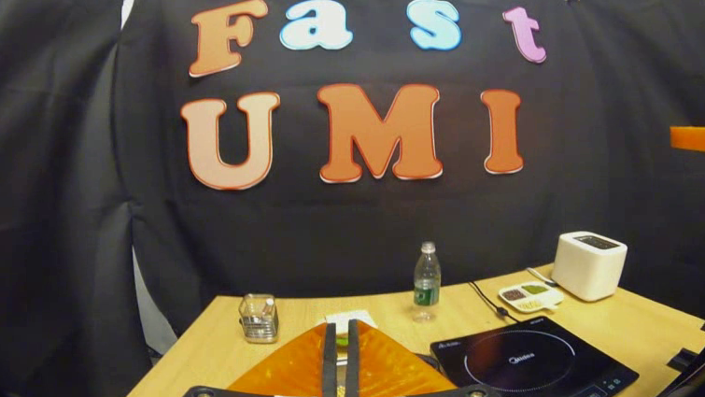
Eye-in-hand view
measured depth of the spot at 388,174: 0.852 meters.
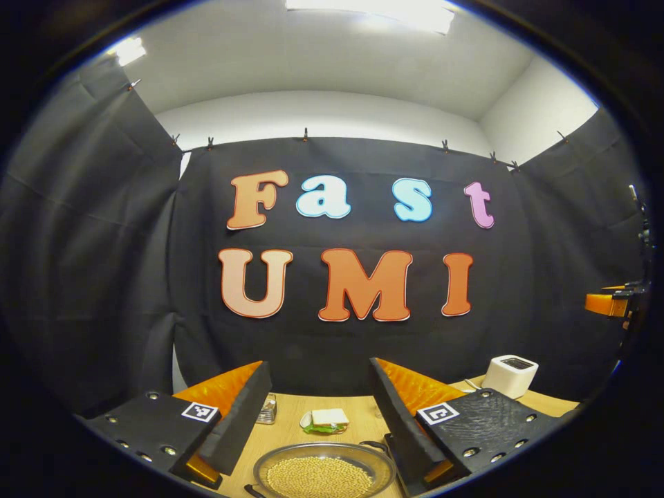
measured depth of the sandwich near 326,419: 0.472 meters.
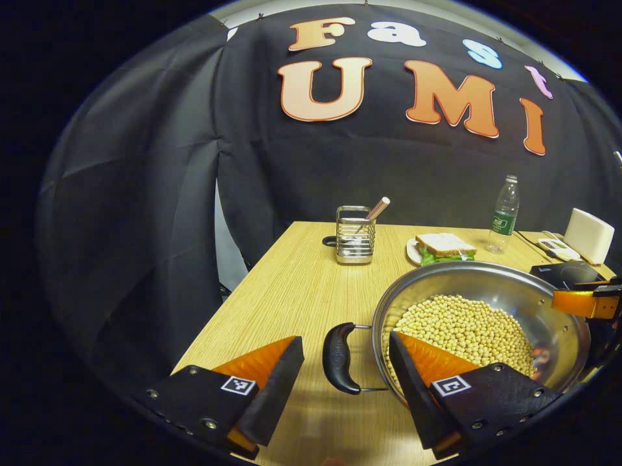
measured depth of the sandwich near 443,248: 0.340 meters.
